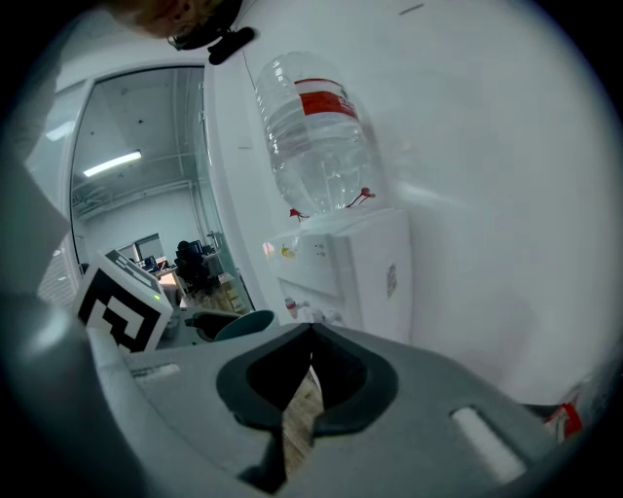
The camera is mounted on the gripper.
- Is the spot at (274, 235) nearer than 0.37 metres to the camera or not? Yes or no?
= No.
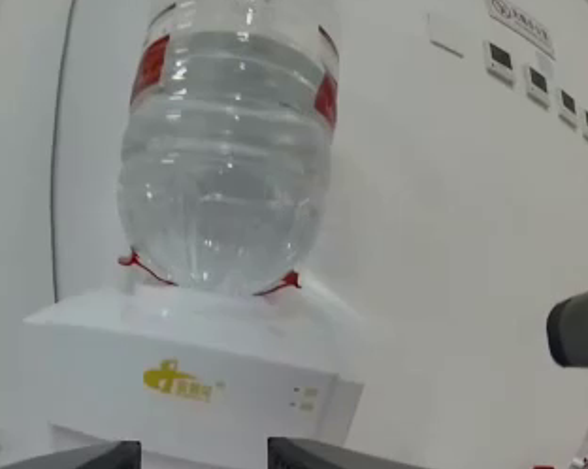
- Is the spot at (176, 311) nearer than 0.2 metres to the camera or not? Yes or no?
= No.
